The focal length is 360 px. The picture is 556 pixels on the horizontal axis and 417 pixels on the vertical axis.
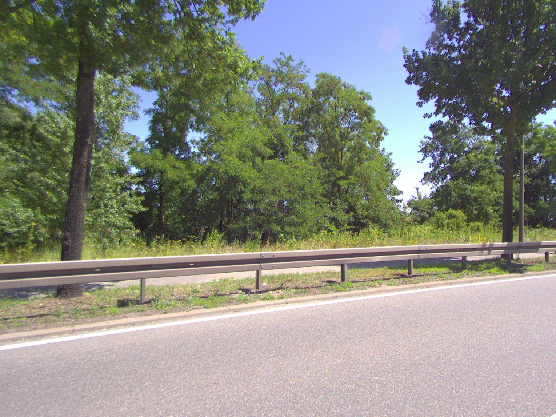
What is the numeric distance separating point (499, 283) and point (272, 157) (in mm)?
13305

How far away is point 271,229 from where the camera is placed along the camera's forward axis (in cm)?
1653

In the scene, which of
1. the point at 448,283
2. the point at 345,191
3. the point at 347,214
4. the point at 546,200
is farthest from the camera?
the point at 546,200

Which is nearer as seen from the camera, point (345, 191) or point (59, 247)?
point (59, 247)

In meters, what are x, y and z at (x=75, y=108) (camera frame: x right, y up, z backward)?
(-3.25, 1.54, -5.89)

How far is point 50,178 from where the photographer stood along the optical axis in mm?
11140

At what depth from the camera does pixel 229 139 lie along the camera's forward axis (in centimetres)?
1724

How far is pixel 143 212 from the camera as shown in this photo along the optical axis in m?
18.8

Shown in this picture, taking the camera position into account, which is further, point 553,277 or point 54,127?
point 54,127

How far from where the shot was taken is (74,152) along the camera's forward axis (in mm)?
5895

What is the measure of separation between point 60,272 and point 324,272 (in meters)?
5.31

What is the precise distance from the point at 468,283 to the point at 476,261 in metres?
3.34

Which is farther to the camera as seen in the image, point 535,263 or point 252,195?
point 252,195

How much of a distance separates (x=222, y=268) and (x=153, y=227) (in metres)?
16.0

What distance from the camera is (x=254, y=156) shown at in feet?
61.6

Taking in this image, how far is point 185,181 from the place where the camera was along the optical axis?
681 inches

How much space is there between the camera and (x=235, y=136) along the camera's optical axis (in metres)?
18.1

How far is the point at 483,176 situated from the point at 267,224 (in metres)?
21.7

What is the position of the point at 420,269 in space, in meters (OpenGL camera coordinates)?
(3.55, -1.46, -8.74)

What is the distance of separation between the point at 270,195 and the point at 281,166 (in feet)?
6.86

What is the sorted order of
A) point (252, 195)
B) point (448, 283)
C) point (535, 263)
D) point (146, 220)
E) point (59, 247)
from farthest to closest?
point (146, 220)
point (252, 195)
point (535, 263)
point (448, 283)
point (59, 247)

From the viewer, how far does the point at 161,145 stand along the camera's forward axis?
1847 cm

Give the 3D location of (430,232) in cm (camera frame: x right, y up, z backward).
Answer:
(933, -141, -2163)
